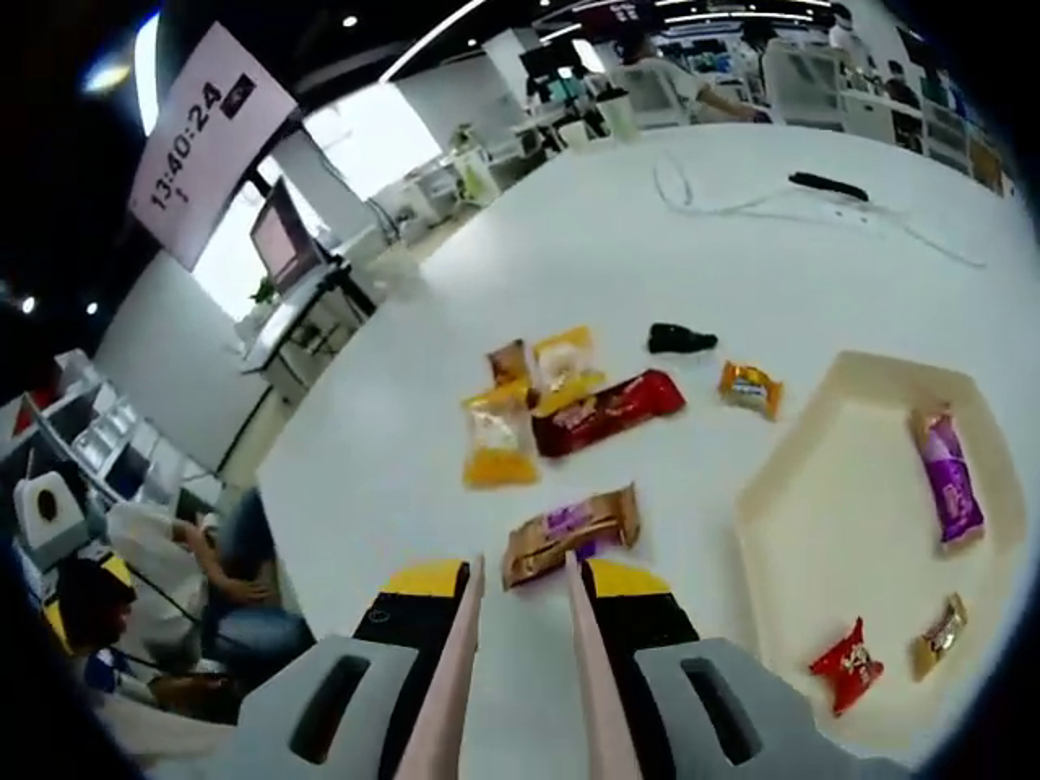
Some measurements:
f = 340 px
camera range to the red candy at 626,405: 20.1 centimetres
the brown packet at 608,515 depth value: 15.7 centimetres
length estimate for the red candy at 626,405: 9.4 centimetres
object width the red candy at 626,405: 2.8 centimetres
